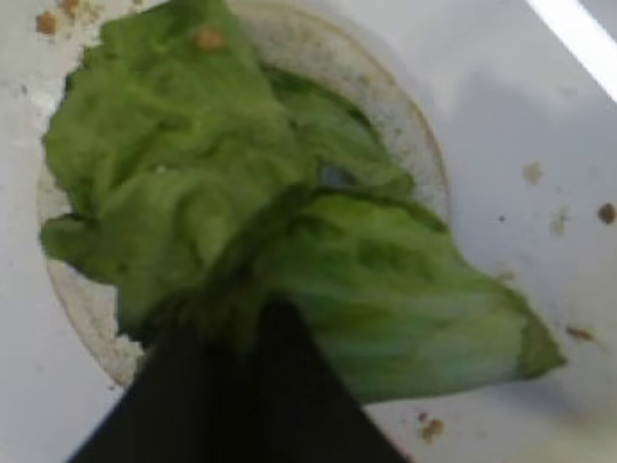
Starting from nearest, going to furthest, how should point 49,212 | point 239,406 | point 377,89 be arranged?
1. point 239,406
2. point 377,89
3. point 49,212

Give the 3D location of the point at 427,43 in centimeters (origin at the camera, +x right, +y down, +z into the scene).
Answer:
(2.6, -4.1, 18.8)

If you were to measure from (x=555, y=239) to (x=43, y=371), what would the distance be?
123mm

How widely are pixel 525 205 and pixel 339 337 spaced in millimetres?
88

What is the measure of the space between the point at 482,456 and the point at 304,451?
135 mm

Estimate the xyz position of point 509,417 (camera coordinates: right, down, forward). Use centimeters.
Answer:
(4.4, 4.1, 20.6)

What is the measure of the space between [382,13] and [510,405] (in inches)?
3.62

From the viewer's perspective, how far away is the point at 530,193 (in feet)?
0.636

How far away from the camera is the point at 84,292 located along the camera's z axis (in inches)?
7.81

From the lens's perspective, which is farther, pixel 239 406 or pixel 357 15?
pixel 357 15

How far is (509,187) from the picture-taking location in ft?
0.636

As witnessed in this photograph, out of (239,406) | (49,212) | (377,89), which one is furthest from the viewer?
(49,212)

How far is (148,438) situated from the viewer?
84mm

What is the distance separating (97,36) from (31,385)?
0.087 meters

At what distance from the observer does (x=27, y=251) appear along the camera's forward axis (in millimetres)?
206

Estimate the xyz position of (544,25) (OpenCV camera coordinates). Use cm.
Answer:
(5.0, -4.4, 18.5)

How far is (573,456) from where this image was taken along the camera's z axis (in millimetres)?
207

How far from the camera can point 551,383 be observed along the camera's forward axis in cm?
20.3

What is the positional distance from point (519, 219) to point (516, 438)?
5.0 cm

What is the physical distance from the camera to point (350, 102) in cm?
17.7

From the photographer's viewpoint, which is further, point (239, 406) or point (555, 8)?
point (555, 8)

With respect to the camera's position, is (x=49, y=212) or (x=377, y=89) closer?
(x=377, y=89)

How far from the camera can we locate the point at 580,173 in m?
0.192
